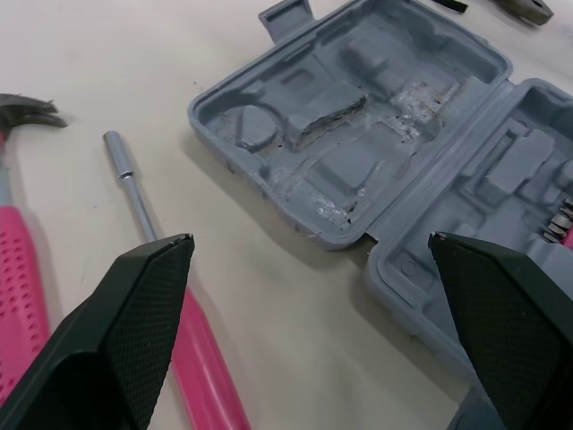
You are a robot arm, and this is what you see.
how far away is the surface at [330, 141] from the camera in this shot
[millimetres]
221mm from the camera.

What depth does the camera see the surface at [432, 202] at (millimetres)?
Approximately 188mm.

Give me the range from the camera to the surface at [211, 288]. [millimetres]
The camera is 185mm from the surface at [211, 288].

